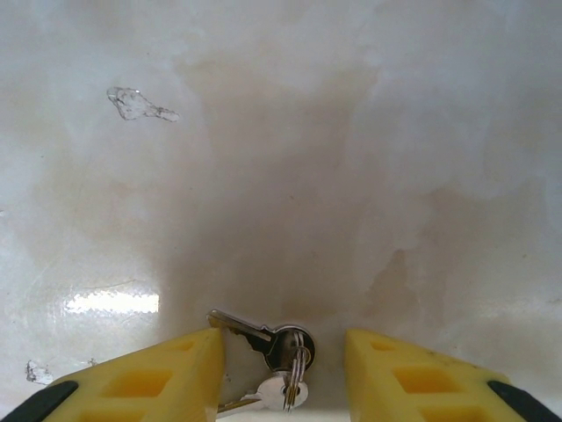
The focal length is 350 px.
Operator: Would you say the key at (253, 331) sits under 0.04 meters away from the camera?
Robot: nope
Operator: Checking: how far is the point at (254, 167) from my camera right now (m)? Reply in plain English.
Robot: Its depth is about 0.083 meters.
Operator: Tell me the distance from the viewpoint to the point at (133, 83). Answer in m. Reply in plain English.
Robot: The point at (133, 83) sits about 0.079 meters away.
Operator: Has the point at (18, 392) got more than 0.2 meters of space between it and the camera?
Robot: nope
